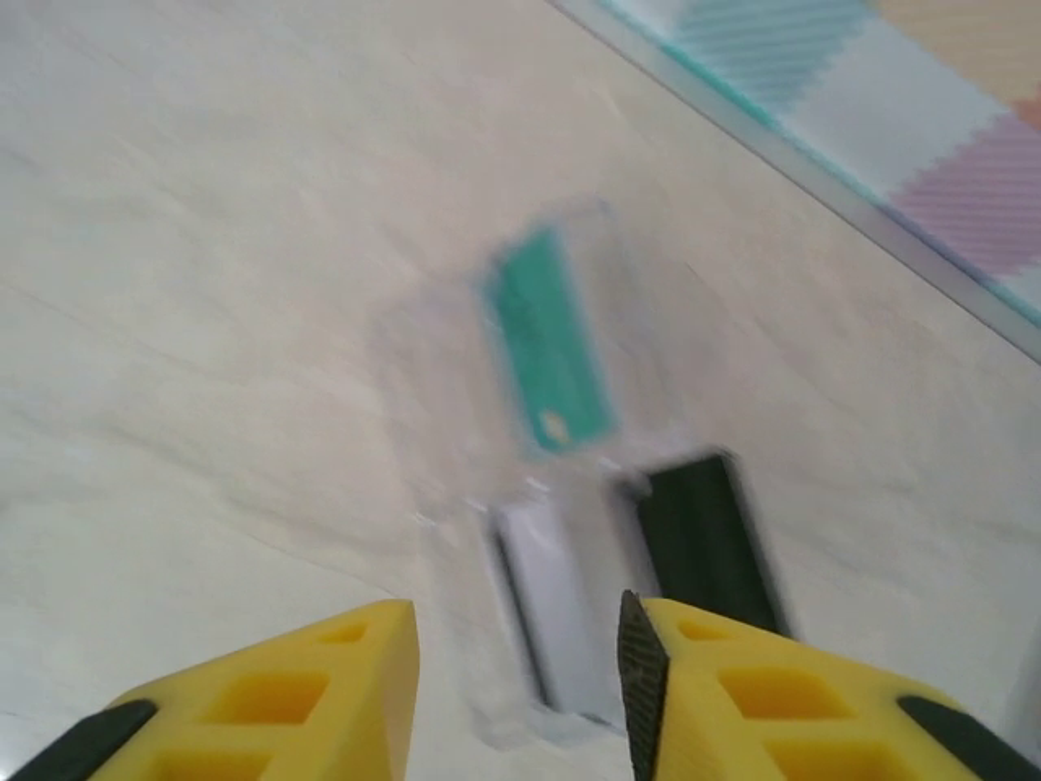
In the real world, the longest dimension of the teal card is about 3 inches.
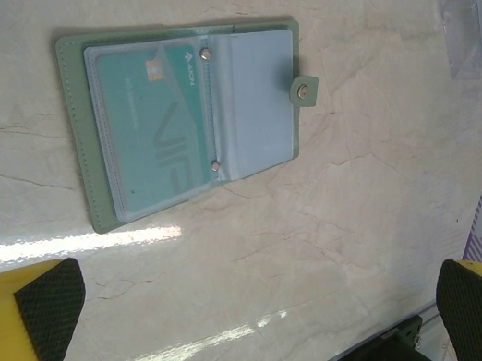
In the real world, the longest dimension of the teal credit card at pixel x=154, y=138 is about 4 inches.
